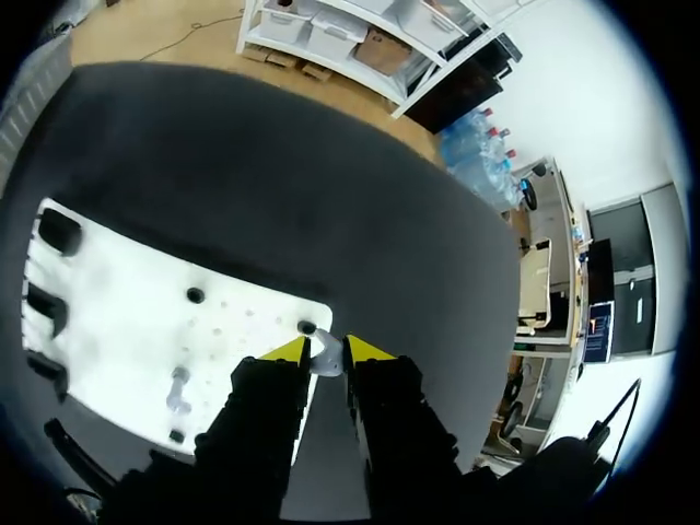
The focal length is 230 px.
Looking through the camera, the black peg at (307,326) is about 6 in away.
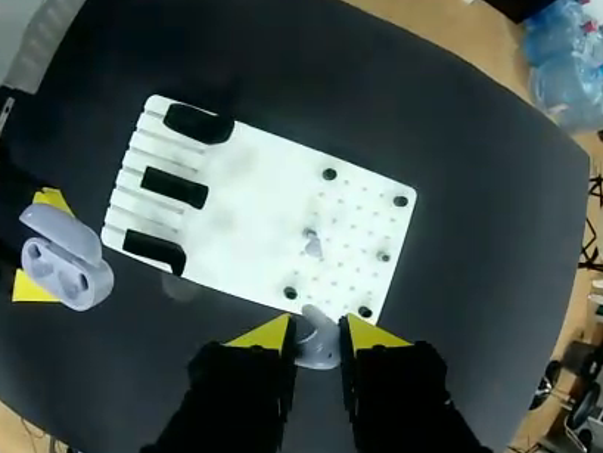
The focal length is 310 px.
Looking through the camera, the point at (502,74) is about 47 in away.
